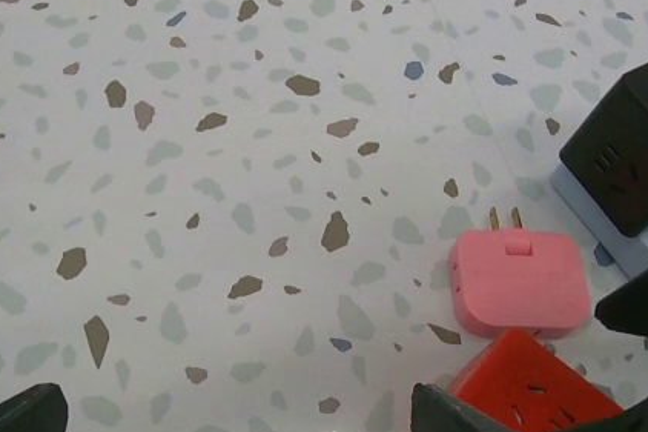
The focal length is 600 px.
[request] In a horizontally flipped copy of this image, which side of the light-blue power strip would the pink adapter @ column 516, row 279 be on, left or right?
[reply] right
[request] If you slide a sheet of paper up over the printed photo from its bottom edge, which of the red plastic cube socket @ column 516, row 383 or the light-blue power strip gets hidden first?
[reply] the red plastic cube socket
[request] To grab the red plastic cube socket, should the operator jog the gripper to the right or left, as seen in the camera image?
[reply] right
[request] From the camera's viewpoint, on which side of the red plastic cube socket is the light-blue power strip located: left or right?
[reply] right
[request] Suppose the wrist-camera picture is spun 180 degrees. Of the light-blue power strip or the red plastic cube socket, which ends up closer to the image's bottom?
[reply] the light-blue power strip
